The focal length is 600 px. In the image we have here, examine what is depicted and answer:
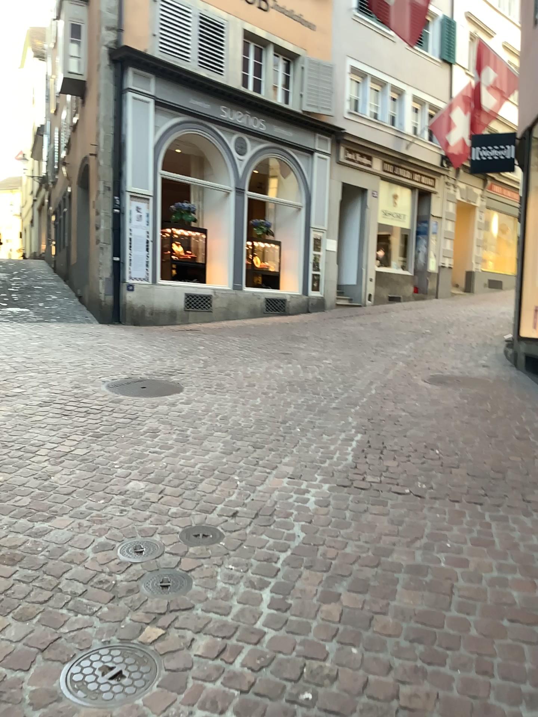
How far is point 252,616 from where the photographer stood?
212cm

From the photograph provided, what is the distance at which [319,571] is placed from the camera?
2418 mm

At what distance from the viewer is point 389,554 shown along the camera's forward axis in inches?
100

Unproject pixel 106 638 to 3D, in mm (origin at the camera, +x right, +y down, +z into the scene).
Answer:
(-539, 961, 1990)

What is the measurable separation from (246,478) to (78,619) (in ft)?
4.77

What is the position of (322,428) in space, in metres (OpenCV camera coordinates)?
(0.41, 0.58, 4.46)

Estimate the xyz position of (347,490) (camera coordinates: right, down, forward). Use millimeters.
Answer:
(436, 765, 3268)

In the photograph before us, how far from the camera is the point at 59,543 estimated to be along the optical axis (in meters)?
2.56

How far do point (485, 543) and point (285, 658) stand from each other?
46.2 inches

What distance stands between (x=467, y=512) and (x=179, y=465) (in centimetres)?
164

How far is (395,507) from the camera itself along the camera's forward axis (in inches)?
119

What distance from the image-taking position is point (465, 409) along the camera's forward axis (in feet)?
16.3

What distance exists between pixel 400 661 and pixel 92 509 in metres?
1.64

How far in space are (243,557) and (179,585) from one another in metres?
0.33

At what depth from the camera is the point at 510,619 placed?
2098 mm

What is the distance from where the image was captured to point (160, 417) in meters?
4.47

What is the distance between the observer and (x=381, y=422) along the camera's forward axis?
4594 millimetres
